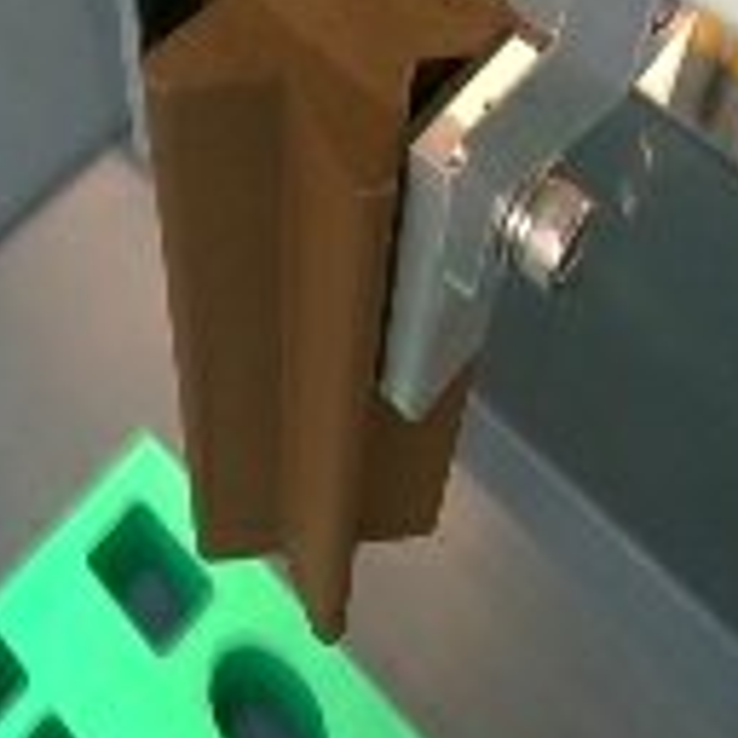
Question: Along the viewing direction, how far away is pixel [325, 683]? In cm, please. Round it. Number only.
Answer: 37

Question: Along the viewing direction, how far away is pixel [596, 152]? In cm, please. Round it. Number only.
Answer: 40

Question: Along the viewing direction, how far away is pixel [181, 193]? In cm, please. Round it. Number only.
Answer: 13

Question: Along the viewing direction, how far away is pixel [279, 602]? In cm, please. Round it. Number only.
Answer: 39

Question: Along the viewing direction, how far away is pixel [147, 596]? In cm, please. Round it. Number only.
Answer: 43

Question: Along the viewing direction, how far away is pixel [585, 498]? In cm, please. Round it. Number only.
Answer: 49

